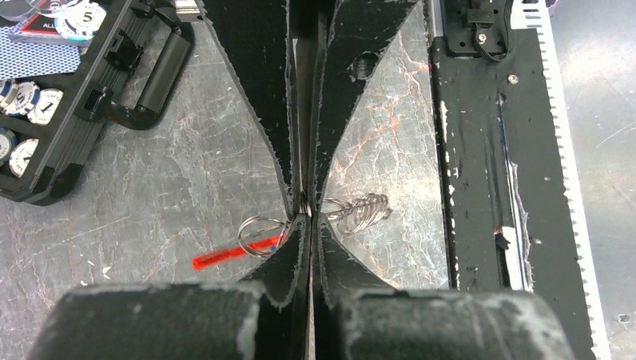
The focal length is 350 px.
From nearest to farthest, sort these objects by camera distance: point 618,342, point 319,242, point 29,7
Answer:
point 319,242 → point 618,342 → point 29,7

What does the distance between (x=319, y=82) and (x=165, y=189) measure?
0.978ft

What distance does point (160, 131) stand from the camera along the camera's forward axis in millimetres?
365

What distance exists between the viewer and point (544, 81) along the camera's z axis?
0.363 m

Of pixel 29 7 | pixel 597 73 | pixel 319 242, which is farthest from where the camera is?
pixel 597 73

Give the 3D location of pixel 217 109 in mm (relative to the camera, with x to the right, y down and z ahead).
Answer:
(-108, -75, 369)

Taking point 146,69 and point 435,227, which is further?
point 146,69

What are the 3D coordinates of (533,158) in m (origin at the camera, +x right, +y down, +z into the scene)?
(0.215, -0.022, 0.344)

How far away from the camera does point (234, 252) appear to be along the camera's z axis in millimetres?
335

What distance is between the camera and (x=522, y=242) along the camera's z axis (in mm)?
327

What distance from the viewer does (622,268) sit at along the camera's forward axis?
319 mm

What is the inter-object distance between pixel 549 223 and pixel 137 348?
1.256 feet

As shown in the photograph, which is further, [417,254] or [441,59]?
[441,59]

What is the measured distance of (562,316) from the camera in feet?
1.020

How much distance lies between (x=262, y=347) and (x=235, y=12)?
67 mm

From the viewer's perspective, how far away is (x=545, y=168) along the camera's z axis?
34.2cm

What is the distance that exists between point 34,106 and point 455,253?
426 millimetres

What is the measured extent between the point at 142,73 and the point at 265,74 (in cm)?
34.1

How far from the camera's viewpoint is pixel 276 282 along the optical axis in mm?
78

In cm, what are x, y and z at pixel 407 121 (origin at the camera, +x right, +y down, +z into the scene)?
(9.3, -6.1, 36.0)

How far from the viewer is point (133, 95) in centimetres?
36.3

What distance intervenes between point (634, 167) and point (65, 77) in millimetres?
557
